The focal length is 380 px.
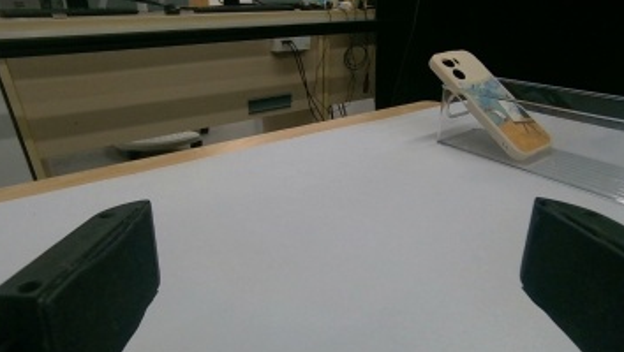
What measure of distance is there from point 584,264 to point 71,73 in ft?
4.78

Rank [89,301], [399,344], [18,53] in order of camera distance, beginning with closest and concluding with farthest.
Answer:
1. [89,301]
2. [399,344]
3. [18,53]

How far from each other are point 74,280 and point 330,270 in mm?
216

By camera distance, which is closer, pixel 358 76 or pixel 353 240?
pixel 353 240

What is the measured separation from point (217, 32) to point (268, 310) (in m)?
1.05

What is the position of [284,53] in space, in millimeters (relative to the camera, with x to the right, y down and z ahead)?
(-116, -512, 1619)

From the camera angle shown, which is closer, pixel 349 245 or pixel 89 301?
pixel 89 301

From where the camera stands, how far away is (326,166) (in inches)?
16.90

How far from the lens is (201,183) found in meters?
0.39

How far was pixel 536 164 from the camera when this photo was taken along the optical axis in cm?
42.8

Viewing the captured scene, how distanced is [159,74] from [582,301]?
4.871 ft

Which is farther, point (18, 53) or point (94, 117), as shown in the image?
point (94, 117)

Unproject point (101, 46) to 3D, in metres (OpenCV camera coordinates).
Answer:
(-0.533, -0.328, 0.956)

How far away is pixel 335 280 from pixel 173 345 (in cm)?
10.7

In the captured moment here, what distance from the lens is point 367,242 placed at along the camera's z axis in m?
0.29

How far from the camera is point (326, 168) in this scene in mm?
426

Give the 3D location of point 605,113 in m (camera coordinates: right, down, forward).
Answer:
(0.308, -0.066, 0.413)

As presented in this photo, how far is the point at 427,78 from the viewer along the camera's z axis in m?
1.42

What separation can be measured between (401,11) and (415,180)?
1.24m

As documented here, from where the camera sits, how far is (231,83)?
154.4 cm

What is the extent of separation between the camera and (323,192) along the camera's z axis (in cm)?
37.2

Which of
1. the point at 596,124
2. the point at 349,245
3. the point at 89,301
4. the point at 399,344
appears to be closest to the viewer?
the point at 89,301

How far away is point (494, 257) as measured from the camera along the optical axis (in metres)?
0.28
